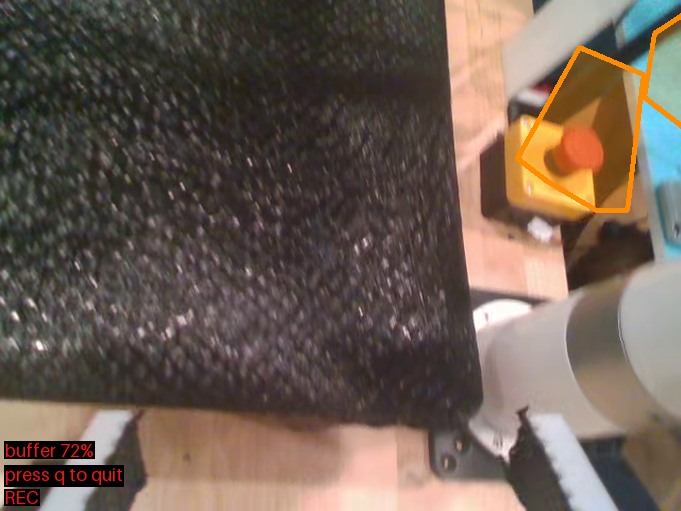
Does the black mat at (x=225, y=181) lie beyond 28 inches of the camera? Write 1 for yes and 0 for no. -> 0
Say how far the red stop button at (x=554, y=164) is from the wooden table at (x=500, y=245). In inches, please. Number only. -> 3.1
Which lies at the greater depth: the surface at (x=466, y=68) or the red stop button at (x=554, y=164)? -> surface at (x=466, y=68)
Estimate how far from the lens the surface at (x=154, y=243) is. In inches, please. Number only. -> 13.2
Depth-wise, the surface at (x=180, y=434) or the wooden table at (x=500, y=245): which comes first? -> surface at (x=180, y=434)
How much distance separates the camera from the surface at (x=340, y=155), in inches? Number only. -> 16.1
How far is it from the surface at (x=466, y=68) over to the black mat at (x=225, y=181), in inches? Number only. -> 12.7
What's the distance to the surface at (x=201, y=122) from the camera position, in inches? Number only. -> 14.9
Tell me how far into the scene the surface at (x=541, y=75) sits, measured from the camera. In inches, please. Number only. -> 22.9
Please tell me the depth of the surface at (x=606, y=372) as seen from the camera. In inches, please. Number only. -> 14.2
